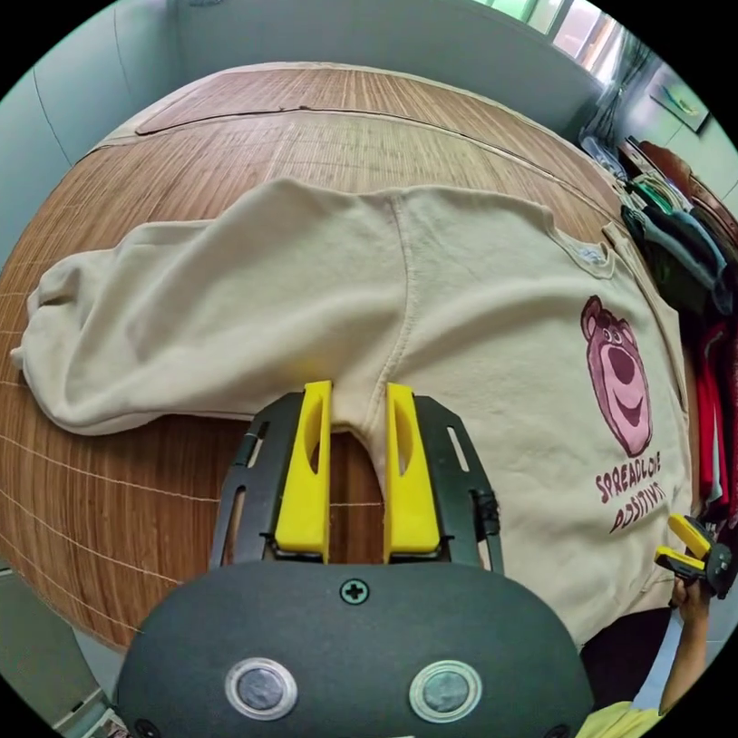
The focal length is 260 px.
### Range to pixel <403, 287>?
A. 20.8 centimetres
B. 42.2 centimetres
A

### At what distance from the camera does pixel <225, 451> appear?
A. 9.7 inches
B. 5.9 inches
B

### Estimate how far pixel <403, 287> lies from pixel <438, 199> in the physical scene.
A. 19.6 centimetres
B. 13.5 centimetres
B

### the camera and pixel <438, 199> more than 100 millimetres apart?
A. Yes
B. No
A

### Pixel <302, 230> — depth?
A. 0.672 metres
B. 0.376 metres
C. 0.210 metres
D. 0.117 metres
C

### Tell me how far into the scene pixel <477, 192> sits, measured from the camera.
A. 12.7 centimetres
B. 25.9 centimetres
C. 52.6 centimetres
B

